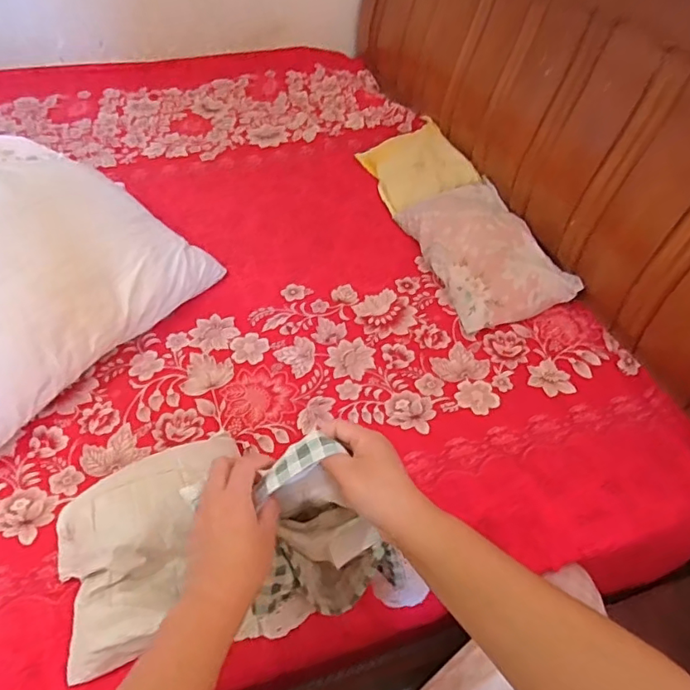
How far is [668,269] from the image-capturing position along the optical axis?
825mm

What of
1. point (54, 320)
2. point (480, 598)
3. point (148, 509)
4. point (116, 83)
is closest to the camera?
point (480, 598)

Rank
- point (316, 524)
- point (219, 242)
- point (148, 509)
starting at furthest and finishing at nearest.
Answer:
1. point (219, 242)
2. point (148, 509)
3. point (316, 524)

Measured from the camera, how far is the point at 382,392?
0.883 meters

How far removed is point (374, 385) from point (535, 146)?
60.3 centimetres

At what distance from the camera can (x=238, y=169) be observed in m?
1.363

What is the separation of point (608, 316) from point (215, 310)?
2.352ft

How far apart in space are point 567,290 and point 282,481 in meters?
0.729

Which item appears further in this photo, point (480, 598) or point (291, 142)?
point (291, 142)

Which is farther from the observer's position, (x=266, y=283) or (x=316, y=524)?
(x=266, y=283)

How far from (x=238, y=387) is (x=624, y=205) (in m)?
0.713

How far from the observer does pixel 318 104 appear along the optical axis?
1578mm

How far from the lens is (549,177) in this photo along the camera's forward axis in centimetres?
104.7

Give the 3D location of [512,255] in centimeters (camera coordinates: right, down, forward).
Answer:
(32.3, -17.3, 101.6)

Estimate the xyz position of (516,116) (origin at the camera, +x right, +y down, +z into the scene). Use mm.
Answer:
(357, -476, 1094)

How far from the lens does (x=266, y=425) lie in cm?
84.2

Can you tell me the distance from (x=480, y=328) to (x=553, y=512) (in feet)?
1.166

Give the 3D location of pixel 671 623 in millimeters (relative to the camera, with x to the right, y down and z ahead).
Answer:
(504, 430, 815)

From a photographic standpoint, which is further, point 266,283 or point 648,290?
point 266,283

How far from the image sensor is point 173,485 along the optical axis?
65.4cm

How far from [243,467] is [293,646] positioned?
0.303 meters

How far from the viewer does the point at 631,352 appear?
90.8cm

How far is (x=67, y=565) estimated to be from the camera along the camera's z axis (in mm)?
664
